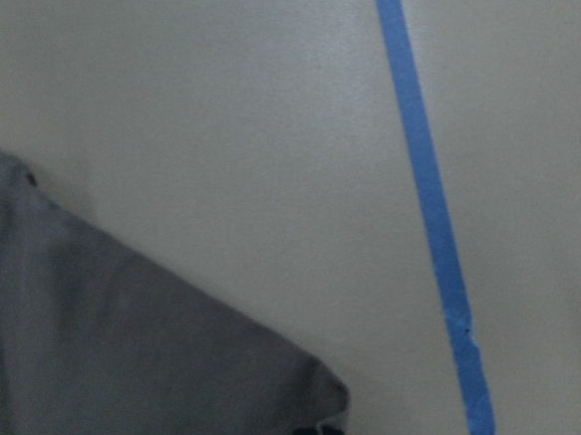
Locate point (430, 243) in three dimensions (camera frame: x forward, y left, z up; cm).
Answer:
(18.0, -5.4, -1.0)

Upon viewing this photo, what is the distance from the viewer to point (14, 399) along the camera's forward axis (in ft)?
0.57

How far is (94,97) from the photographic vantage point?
0.19 meters

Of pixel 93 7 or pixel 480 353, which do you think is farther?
pixel 93 7

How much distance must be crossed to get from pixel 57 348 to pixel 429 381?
141mm

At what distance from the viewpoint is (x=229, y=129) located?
0.19 meters

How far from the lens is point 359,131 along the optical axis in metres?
0.19

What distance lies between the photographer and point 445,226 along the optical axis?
0.18 metres

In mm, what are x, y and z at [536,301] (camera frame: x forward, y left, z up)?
(176, -93, -31)

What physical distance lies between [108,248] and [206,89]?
76mm

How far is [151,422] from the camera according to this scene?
0.17 metres

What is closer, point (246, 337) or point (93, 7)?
point (246, 337)

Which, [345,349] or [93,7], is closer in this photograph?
[345,349]

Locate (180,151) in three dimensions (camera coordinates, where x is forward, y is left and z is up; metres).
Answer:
(0.187, 0.045, 0.027)

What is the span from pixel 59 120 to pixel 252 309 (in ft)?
0.37

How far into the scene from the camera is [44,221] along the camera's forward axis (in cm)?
18.4

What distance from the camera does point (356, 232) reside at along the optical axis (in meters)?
0.18

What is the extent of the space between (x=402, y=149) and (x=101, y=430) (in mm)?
156

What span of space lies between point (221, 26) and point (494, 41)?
113 mm

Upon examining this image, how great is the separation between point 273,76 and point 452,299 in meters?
0.11

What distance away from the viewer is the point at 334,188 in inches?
7.23
